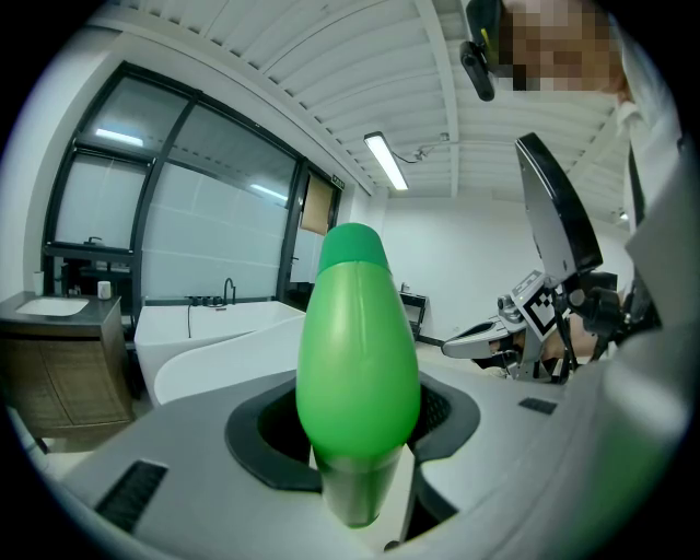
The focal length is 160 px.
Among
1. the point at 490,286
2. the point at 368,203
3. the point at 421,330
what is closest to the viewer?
the point at 490,286

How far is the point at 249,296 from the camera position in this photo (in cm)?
173.3

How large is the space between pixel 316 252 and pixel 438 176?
2.30 meters

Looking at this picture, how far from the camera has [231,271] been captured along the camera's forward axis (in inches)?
59.34

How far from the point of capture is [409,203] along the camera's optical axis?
2.80 meters

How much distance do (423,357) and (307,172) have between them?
120.84 inches

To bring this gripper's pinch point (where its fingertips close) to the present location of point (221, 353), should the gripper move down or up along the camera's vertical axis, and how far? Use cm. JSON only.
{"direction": "down", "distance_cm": 38.7}

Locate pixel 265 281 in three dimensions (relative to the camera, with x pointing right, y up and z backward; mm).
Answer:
(-1045, -40, -1887)

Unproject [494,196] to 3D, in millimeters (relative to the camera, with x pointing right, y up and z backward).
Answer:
(2390, 1364, -2052)

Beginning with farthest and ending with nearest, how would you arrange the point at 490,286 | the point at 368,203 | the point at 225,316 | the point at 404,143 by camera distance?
1. the point at 368,203
2. the point at 490,286
3. the point at 404,143
4. the point at 225,316

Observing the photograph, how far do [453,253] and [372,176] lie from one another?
6.297 feet

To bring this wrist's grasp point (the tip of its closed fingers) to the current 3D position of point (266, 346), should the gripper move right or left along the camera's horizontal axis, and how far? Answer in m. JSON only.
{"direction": "left", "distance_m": 0.609}

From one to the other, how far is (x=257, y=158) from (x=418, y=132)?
1872 mm

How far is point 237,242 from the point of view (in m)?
1.52

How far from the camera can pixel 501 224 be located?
202.6 centimetres

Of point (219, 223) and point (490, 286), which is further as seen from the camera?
point (490, 286)

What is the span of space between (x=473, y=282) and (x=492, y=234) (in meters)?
0.85

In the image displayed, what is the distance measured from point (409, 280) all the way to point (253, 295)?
7.913ft

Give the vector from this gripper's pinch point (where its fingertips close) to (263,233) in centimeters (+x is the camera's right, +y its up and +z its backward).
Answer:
(-102.6, 57.6, -164.4)

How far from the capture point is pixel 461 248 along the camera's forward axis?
2.37 metres

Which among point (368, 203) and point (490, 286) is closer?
point (490, 286)

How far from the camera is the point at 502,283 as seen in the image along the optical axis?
2031mm

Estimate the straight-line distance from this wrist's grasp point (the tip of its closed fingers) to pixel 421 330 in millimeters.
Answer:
2965

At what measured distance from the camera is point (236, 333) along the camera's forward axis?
3.066 feet

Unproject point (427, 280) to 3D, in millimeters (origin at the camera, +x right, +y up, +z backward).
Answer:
(1292, -37, -2650)

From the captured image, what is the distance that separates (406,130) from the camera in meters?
1.49
